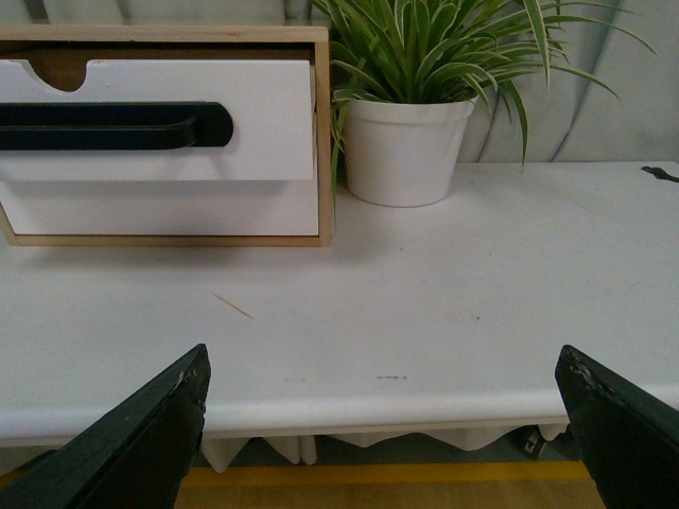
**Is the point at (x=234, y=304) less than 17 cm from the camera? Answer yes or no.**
No

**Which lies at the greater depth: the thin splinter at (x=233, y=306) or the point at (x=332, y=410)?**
thin splinter at (x=233, y=306)

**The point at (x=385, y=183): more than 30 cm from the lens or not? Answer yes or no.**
Yes

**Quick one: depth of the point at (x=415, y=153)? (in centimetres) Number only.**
48.5

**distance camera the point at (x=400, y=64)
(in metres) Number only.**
0.465

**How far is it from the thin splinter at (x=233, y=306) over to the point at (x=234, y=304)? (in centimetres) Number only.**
0.3

